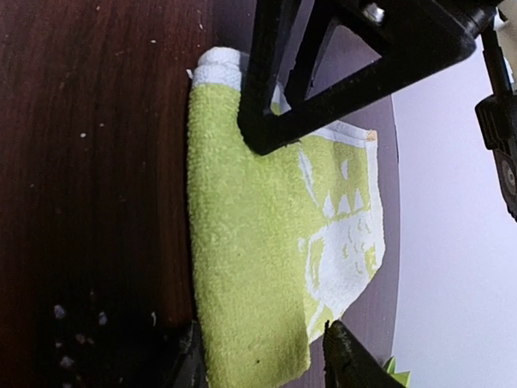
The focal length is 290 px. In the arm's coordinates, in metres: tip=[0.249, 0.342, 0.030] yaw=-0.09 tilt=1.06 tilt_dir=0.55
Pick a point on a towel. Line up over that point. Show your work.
Towel: pixel (288, 238)
Spot straight below the gripper: (250, 332)
Offset right in the picture ≈ 0.027 m
Offset up in the picture ≈ 0.034 m
Picture right, in the arm's axes = (cos(yaw), sin(yaw)) = (cos(-0.09), sin(-0.09)) = (0.996, -0.090)
Picture up, in the arm's axes = (-sin(yaw), cos(yaw)) = (0.090, 0.996)
Move = offset right × picture right + offset up × picture up = 0.027 × (0.996, -0.090) + 0.034 × (0.090, 0.996) = (0.030, 0.031) m
New position = tip + move = (0.249, 0.342) + (0.030, 0.031) = (0.279, 0.373) m
Distance to move = √(0.030² + 0.031²) = 0.043 m
Lined up already (within 0.02 m)? 0.043 ≥ 0.02, so no
